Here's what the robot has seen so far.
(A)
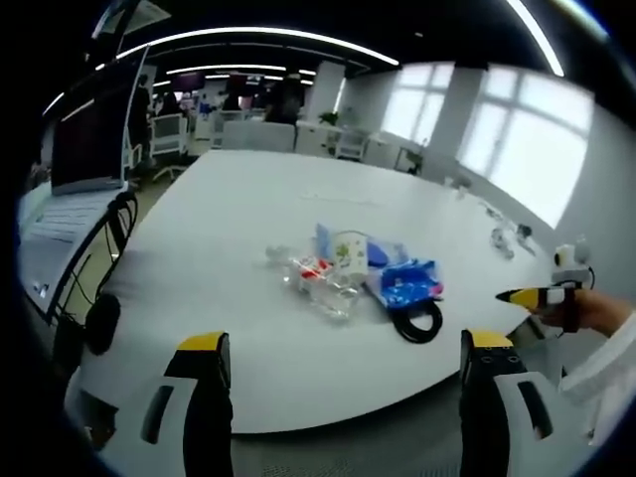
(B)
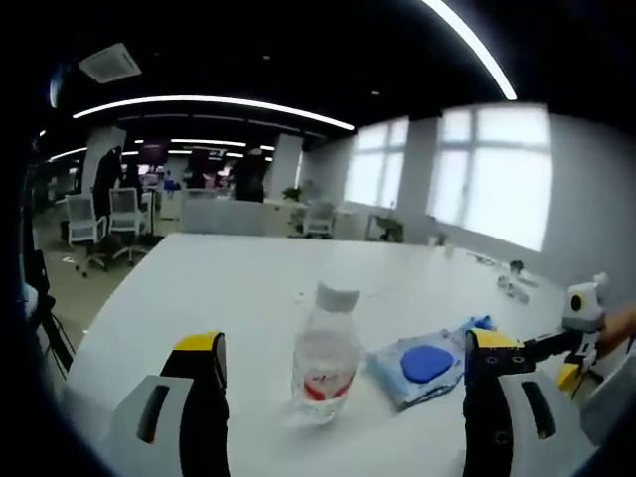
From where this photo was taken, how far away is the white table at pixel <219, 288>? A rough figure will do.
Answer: 43 cm
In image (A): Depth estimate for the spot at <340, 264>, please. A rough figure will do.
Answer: 35 cm
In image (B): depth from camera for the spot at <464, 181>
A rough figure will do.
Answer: 229 cm
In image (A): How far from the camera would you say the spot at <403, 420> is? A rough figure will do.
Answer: 20 cm
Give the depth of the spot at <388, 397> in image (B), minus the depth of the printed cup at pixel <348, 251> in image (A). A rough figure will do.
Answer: -13 cm
